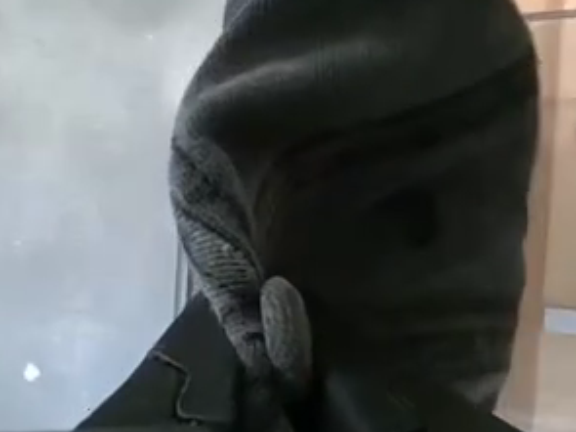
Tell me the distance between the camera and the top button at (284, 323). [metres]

about 0.09 m

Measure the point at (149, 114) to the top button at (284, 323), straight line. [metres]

about 1.37 m

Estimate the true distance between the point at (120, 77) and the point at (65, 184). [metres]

about 0.30 m

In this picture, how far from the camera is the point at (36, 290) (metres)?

about 1.55 m

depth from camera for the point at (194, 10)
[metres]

about 1.34 m

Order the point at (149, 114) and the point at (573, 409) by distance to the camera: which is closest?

the point at (573, 409)

